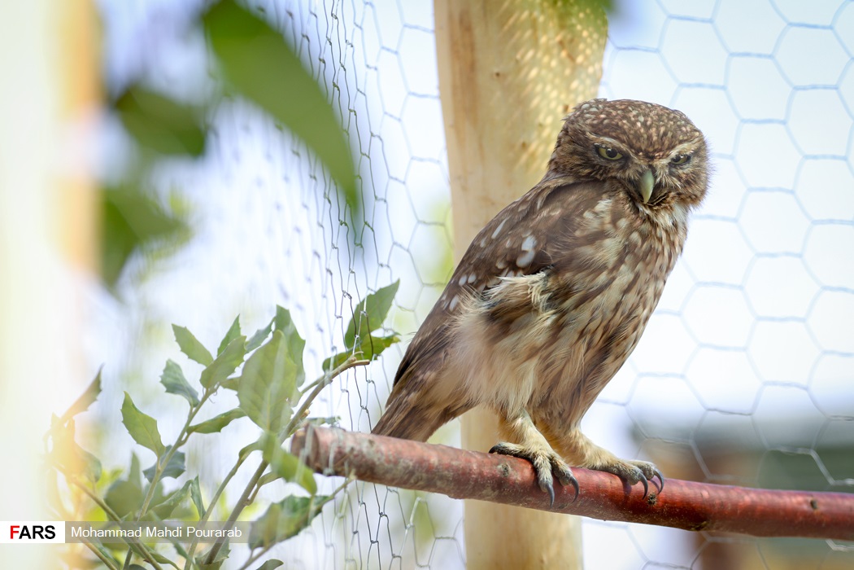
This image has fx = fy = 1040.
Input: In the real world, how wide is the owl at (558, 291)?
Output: 8.1 centimetres.
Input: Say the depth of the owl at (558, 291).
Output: 42.9 centimetres.
